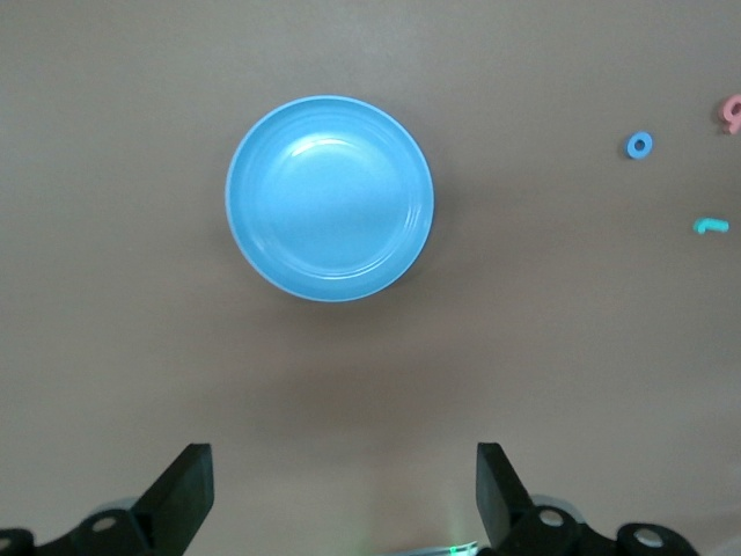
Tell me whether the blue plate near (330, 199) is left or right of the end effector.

left

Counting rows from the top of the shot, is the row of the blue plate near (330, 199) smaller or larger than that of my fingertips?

smaller

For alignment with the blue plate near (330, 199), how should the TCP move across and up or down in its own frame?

left by 0.033 m / up by 0.119 m

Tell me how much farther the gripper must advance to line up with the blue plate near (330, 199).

0.289 m

